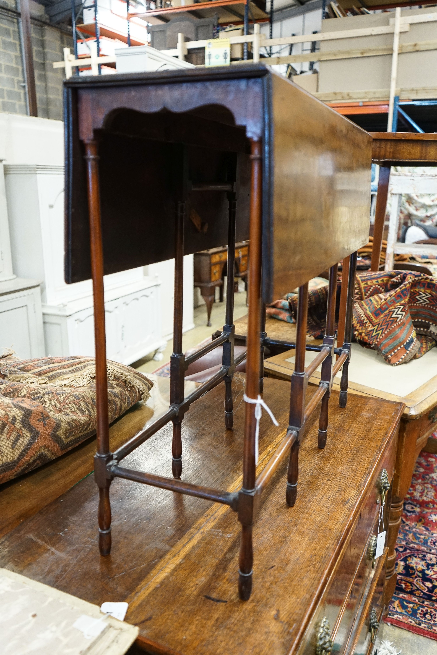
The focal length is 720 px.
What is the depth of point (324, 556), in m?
1.174
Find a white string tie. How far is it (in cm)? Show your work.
Location: (258, 417)
Opposite edges: (257, 464), (258, 393)
Span in pixels = √((258 - 257)² + (464 - 393)²) = 71 px
Actual span ≈ 9.9 cm
Distance from the camera = focal length × actual span / span in pixels = 720 × 9.9 / 71 = 100.4 cm
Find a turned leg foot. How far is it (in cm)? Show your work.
Location: (246, 563)
Opposite edges: (244, 600), (247, 525)
Span in pixels = √((247 - 244)² + (600 - 525)²) = 75 px
Actual span ≈ 11.1 cm
Distance from the camera = focal length × actual span / span in pixels = 720 × 11.1 / 75 = 106.6 cm
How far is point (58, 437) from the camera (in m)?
1.463
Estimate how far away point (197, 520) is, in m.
1.277
